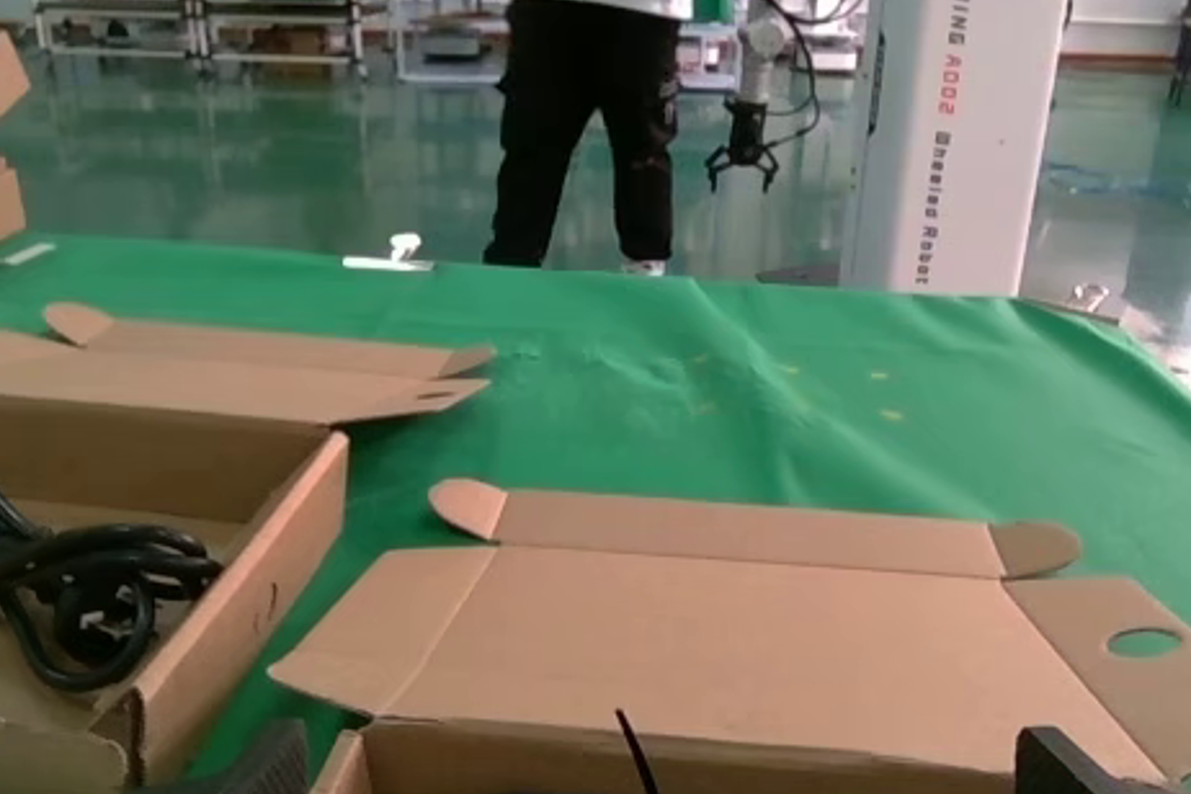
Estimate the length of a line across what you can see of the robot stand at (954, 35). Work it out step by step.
Actual size ≈ 26.3 cm
Edges: (874, 28), (1057, 46)
Size in pixels = √((1057 − 874)² + (46 − 28)²) = 184 px
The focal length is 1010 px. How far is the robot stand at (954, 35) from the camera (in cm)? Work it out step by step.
Depth = focal length × actual size ÷ size in pixels = 1010 × 26.3 ÷ 184 = 144.4 cm
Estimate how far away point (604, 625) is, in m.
0.382
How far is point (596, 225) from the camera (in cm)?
318.8
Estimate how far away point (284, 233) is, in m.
3.009
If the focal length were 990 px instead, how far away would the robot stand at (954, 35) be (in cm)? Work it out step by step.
Depth = focal length × actual size ÷ size in pixels = 990 × 26.3 ÷ 184 = 141.5 cm
